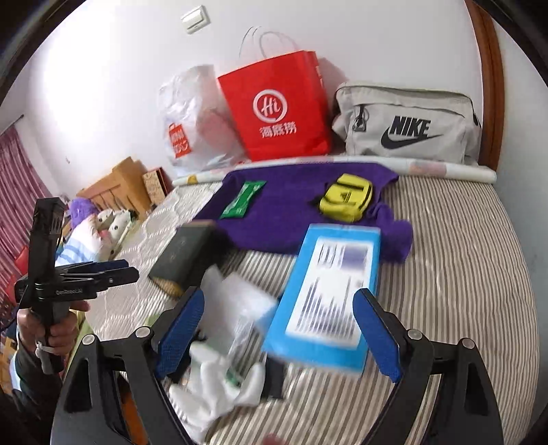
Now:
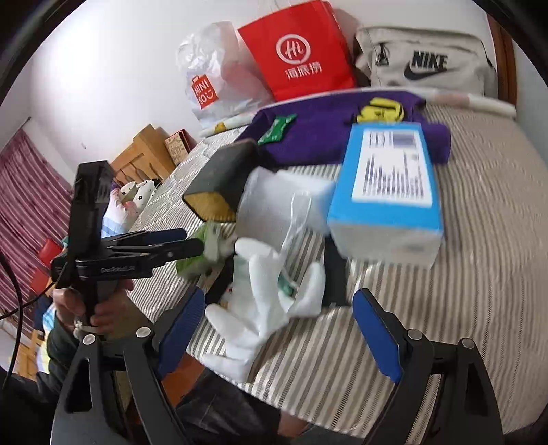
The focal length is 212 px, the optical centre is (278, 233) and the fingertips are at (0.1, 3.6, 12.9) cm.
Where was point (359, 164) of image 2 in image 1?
[302, 287]
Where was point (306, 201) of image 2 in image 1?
[249, 321]
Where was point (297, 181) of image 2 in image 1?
[245, 294]
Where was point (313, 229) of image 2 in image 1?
[259, 332]
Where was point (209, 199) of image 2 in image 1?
[169, 283]
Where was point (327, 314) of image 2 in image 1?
[265, 404]
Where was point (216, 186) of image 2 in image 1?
[175, 276]
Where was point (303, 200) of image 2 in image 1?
[246, 322]
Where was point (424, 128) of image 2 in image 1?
[384, 231]
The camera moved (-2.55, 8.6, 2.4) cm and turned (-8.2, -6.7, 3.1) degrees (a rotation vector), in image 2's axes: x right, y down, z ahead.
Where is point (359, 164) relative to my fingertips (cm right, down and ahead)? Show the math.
Match in image 1: (302, 287)
Lens distortion: too large to triangulate
Depth by eye: about 17.5 cm
Right of the camera: about 7.3 cm
Down from the camera: about -6.3 cm
From the fingertips = (right, down, depth) - fingertips = (7.3, -6.3, 17.5) - (0.1, 3.6, 12.9) = (7.2, -9.9, 4.6) cm
Between the fingers? no
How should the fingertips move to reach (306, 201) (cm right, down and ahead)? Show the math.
Match in image 1: (249, 321)
Lens distortion: too large to triangulate
Depth by eye: about 18.0 cm
Right of the camera = (x - centre x) * depth / focal length = (306 - 278) * 18.0 / 212 = 2.4 cm
Down from the camera = (y - centre y) * depth / focal length = (201 - 233) * 18.0 / 212 = -2.7 cm
From the fingertips = (right, down, depth) - fingertips = (2.4, -2.7, 18.0) - (0.1, 3.6, 12.9) = (2.3, -6.3, 5.1) cm
Between the fingers? no
